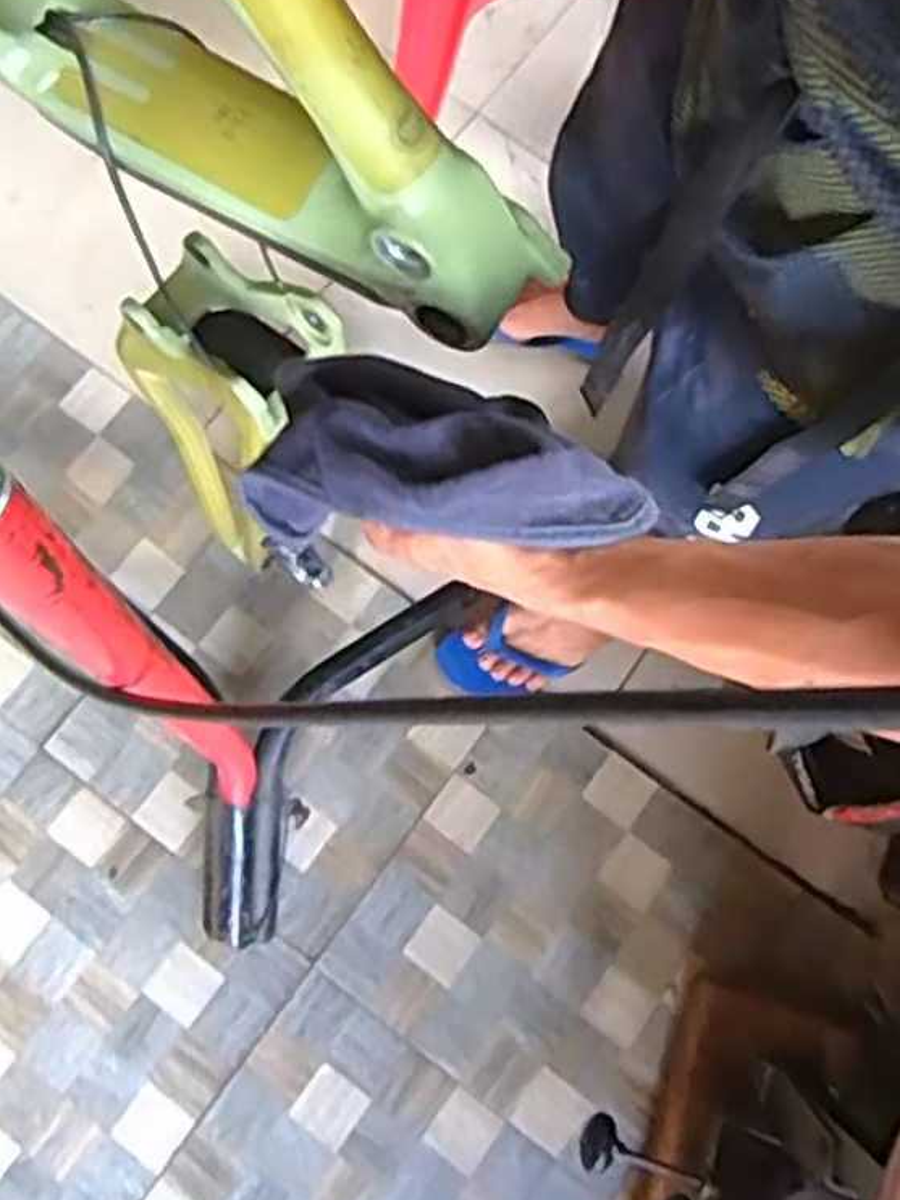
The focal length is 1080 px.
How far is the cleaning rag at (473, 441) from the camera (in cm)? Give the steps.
Opposite edges: (239, 485), (649, 493)
Physical size ≈ 20.0 cm
Size in the image = √((649 - 239)² + (493 - 485)²) = 410 px
Depth = focal length × physical size / size in the image = 1080 × 20.0 / 410 = 52.7 cm
